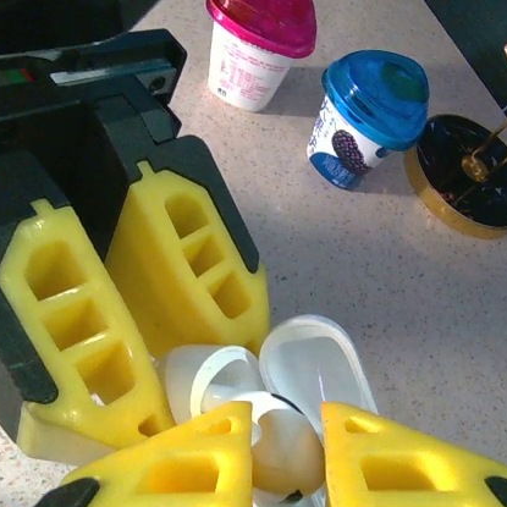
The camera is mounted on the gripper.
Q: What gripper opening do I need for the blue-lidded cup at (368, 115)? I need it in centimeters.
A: around 9.0 cm
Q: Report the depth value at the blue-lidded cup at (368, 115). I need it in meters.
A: around 0.389 m
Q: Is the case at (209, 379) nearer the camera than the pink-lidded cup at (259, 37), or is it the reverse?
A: the case
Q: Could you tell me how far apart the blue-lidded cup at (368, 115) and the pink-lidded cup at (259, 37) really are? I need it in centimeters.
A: around 11.2 cm
